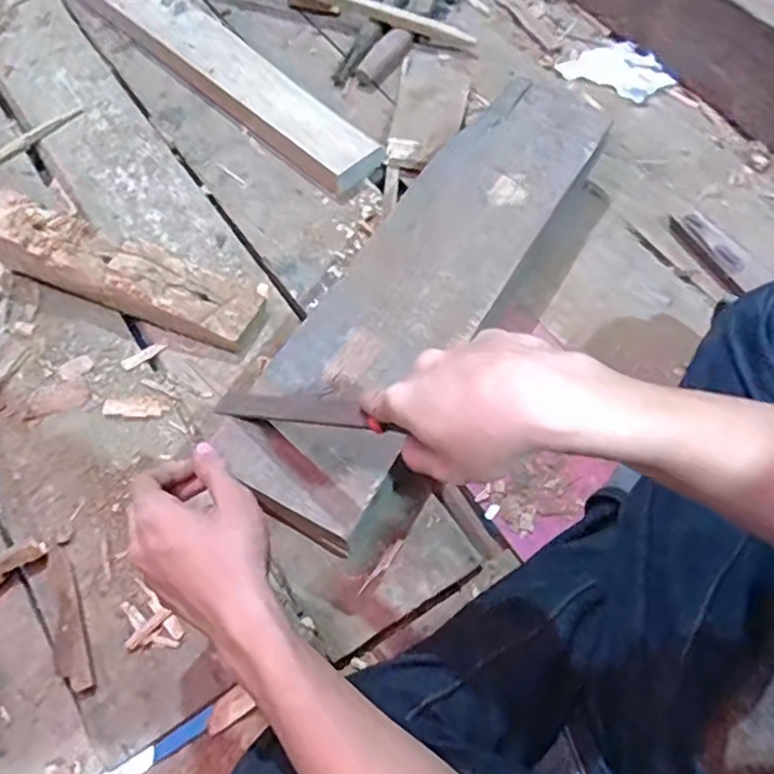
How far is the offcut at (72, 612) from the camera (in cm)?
53.9
